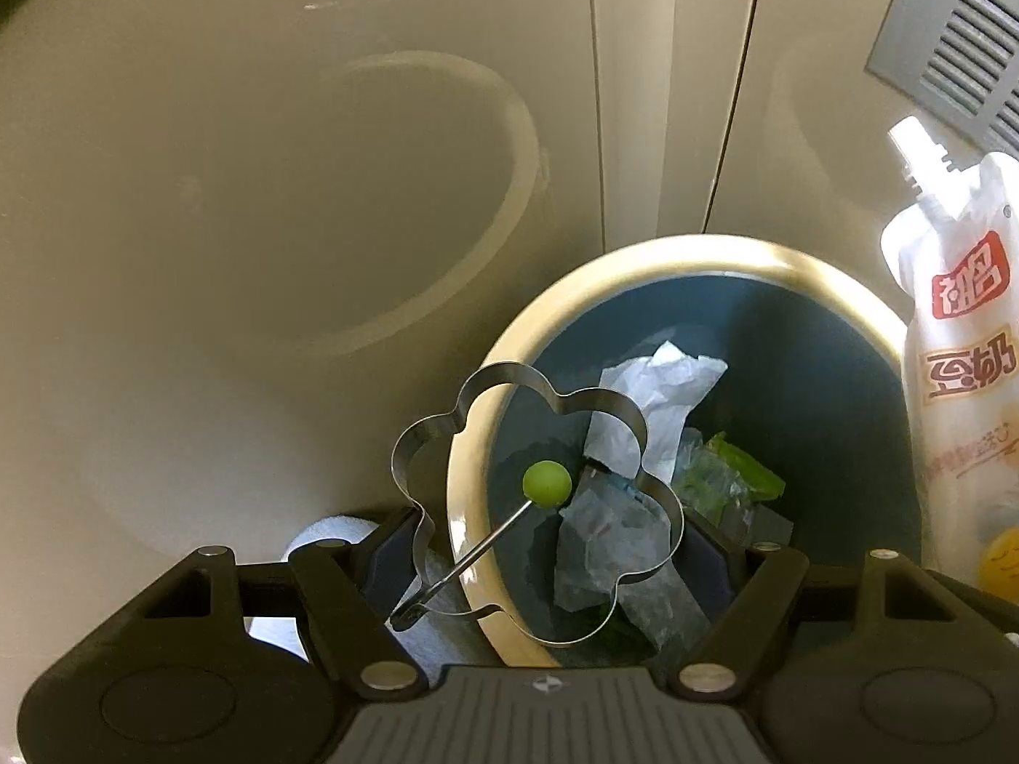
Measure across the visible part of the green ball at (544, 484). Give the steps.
Physical size ~ 1.4 cm
Endpoints: (522, 484), (572, 484)
Size in pixels = 572 - 522 = 50 px
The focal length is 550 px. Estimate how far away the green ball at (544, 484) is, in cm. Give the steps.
Distance = focal length * physical size / size in pixels = 550 * 1.4 / 50 = 15.4 cm
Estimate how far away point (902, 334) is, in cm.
26.9
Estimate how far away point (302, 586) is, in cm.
7.9
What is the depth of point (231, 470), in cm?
20.4
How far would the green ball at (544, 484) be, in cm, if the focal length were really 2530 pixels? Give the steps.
Distance = focal length * physical size / size in pixels = 2530 * 1.4 / 50 = 70.8 cm
